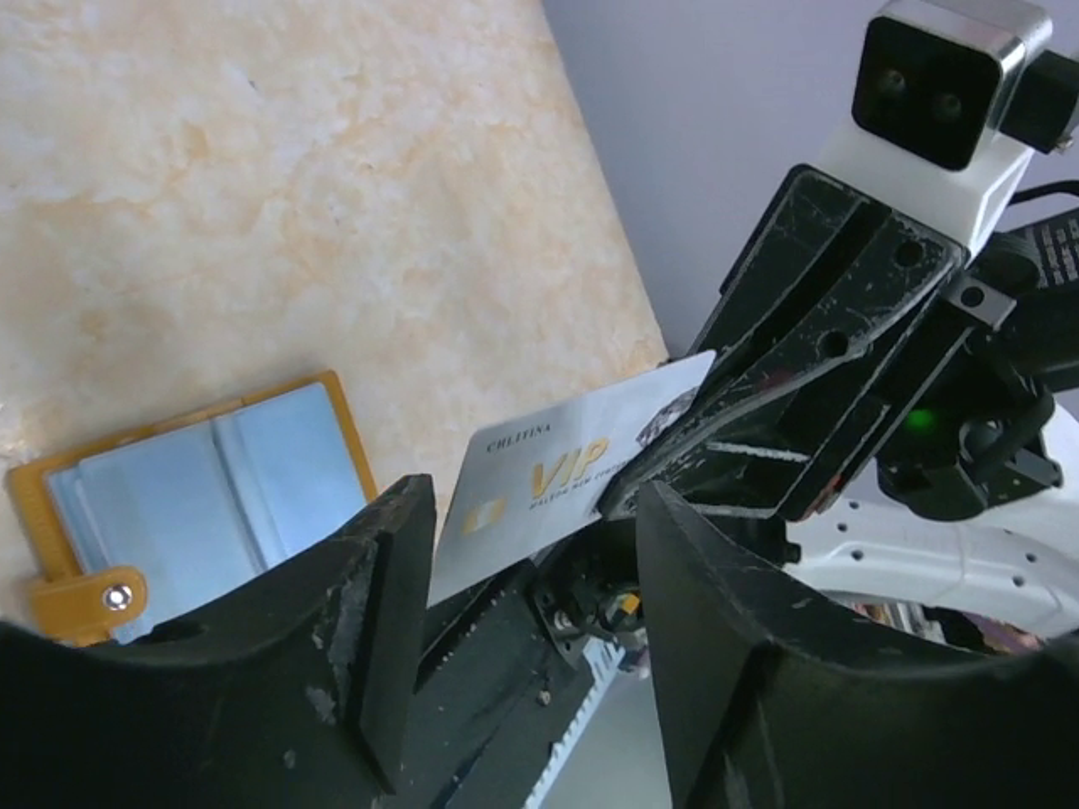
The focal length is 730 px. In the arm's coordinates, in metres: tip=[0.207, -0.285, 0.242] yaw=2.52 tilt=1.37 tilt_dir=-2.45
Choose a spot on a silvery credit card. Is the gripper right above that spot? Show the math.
Silvery credit card: at (545, 459)
Where the gripper would land: (484, 508)
Gap right in the image ≈ 0.010 m
Gap up in the image ≈ 0.012 m
Image right, in the arm's axes = (cos(yaw), sin(yaw)) = (cos(2.52), sin(2.52)) = (-0.813, 0.582)
Image up, in the arm's axes = (-sin(yaw), cos(yaw)) = (-0.582, -0.813)
Move = gap right × image right + gap up × image up = 0.010 × (-0.813, 0.582) + 0.012 × (-0.582, -0.813) = (-0.015, -0.004) m
Target = tip + move = (0.207, -0.285) + (-0.015, -0.004) = (0.192, -0.289) m
Length of the move = √((-0.015)² + (-0.004)²) = 0.016 m
Lined up (within 0.02 m)? 0.016 < 0.02, so yes
